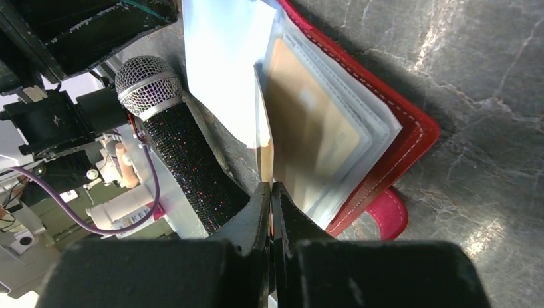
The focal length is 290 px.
Prompt: Quick one: depth of the holder seen at (409, 136)? (Unit: cm)
Response: Along the camera's viewing axis, the holder seen at (409, 136) is 9.3 centimetres out.

Prompt: How do the surface at (501, 246) and the surface at (82, 66) compare, which is closer to the camera?
Response: Measured from the camera, the closer of the surface at (501, 246) and the surface at (82, 66) is the surface at (501, 246).

Prompt: Tell me if the surface at (509, 139) is beyond 3.4 centimetres from the camera.
Response: Yes

Prompt: Looking at this photo, what's the depth of the surface at (423, 234)? (Unit: cm)
Response: From the viewpoint of this photo, the surface at (423, 234) is 11.7 centimetres away.

Prompt: Estimate how far from the lens the surface at (105, 72) is. (Unit: cm)
Response: The depth of the surface at (105, 72) is 47.3 centimetres.

